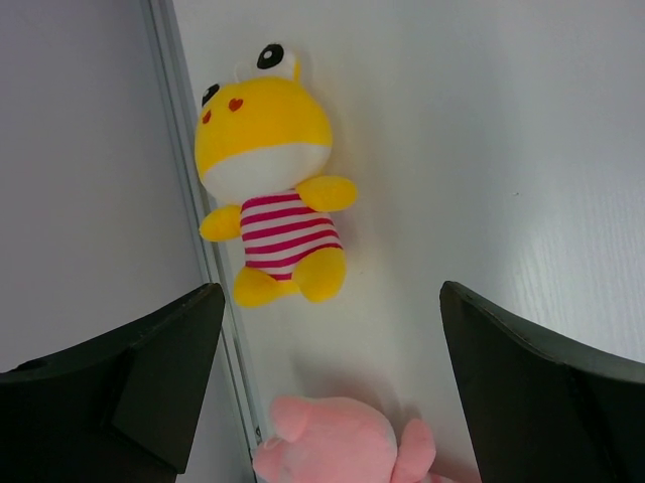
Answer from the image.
The spot at (595, 186) further away than the spot at (253, 375)? Answer: No.
The spot at (433, 238) is how far from the camera? Answer: 31.6 cm.
need distance the spot at (449, 387) to the spot at (86, 293) Answer: 31.9 cm.
